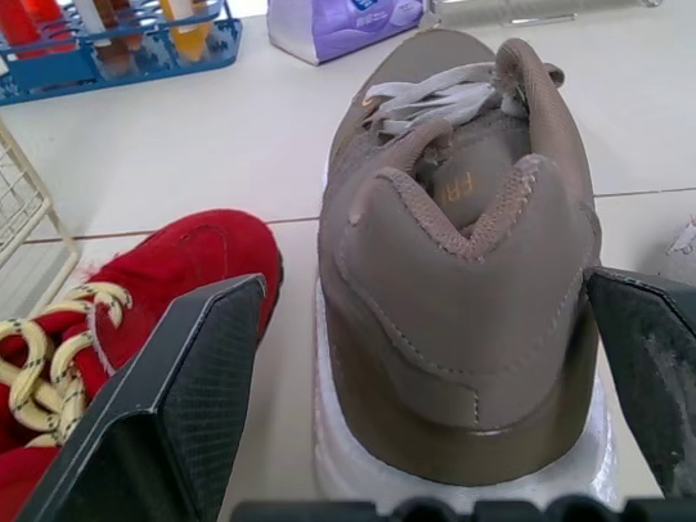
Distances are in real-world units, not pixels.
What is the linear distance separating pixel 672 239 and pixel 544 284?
6.32 inches

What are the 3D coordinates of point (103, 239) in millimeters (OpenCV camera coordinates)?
(-132, -11, 278)

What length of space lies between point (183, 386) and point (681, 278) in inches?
7.22

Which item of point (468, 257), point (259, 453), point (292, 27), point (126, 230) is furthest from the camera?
point (292, 27)

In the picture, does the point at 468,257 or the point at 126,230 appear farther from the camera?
the point at 126,230

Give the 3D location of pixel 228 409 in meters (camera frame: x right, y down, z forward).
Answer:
(-0.019, 0.024, 0.081)

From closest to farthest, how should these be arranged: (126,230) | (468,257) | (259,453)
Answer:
(468,257)
(259,453)
(126,230)

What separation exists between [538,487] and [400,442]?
0.028 meters

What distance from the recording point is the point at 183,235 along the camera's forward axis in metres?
0.210

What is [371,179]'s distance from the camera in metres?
0.095

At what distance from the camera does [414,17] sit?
450mm

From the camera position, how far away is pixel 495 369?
0.272ft

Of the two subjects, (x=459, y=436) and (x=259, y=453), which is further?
(x=259, y=453)

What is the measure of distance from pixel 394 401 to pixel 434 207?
0.035 m

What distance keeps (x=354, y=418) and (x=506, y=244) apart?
50 mm

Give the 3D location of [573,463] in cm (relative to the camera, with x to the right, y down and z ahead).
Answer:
(4.7, 4.2, 10.0)

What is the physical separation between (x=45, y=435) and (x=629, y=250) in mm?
218

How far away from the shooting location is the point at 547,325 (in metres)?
0.087

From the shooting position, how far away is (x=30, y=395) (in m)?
0.141

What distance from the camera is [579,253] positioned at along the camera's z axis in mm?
90

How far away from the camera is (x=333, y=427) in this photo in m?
0.126

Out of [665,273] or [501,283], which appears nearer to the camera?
[501,283]

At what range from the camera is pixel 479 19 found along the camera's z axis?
0.439 meters
